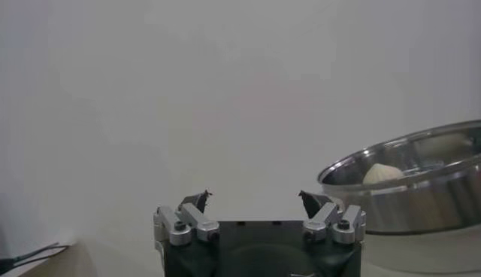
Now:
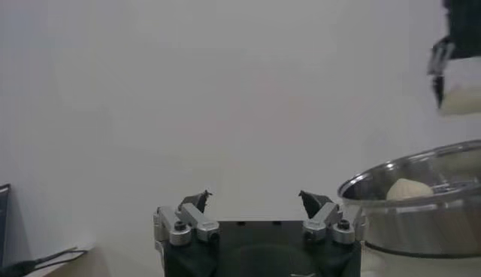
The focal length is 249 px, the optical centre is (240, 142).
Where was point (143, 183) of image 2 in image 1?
[126, 175]
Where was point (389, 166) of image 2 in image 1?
[366, 153]
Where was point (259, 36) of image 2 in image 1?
[240, 26]
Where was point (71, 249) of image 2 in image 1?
[52, 245]
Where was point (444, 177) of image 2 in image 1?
[415, 161]
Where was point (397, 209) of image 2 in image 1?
[371, 192]
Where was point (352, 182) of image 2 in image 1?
[332, 169]
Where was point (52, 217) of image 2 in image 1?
[30, 214]
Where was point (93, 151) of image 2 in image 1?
[72, 145]
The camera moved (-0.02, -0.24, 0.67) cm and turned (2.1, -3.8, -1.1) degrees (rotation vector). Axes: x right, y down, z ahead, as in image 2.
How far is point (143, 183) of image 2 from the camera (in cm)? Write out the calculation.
Same point in image 1: (126, 175)
Lens distortion: small
Corrected for the turn = (126, 175) rotated by (-2.1, 3.8, 1.1) degrees = (144, 181)
Shift in y = 181 - 183 = -2 px, too small to triangulate
Estimated depth ≈ 71.7 cm
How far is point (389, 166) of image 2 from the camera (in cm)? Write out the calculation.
Same point in image 1: (366, 153)
Lens distortion: small
Corrected for the turn = (366, 153) rotated by (-2.1, 3.8, 1.1) degrees = (388, 165)
Shift in x = 388 - 389 = -1 px, too small to triangulate
Estimated depth ≈ 52.4 cm
